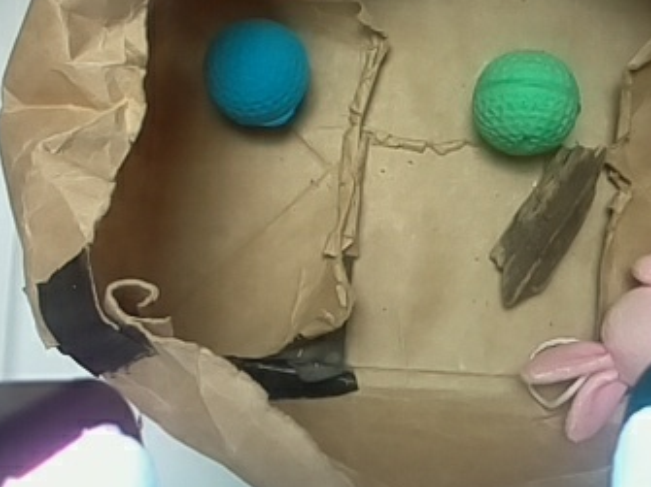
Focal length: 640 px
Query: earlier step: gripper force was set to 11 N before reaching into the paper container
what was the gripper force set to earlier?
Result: 11 N
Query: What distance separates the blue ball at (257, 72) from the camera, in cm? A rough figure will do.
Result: 24 cm.
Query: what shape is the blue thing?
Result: it's round, like a ball.
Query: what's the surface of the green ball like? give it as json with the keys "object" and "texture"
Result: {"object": "green ball", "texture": "bumpy and dimpled"}
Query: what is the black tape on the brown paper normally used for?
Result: sticking or holding things together
